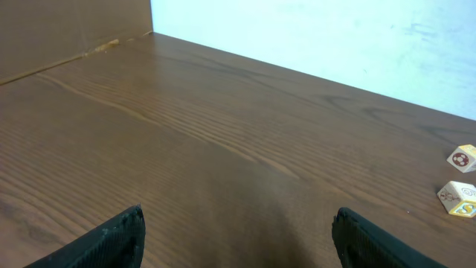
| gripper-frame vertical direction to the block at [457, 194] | down |
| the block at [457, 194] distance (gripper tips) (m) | 0.338 |
